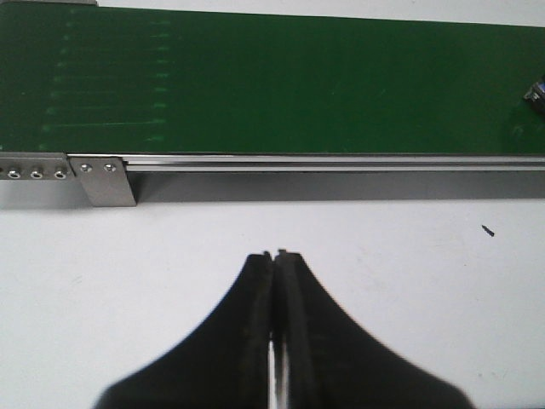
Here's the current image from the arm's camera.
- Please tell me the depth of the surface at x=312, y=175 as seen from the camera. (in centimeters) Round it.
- 38 centimeters.
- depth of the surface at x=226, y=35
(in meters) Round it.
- 0.35 meters.
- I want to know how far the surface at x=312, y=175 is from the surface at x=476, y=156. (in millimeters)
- 134 millimeters.
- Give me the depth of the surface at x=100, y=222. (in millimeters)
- 331 millimeters.
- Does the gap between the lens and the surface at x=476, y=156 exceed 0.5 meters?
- No.
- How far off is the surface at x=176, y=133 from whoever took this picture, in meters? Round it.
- 0.30 meters.
